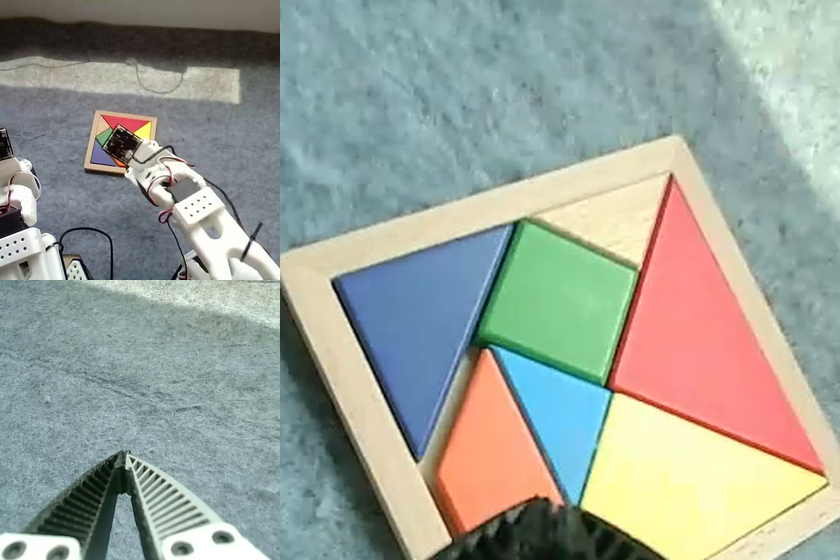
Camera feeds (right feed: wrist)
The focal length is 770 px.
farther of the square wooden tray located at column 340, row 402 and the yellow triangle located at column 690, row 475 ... the yellow triangle
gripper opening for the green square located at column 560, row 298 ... 3.6 centimeters
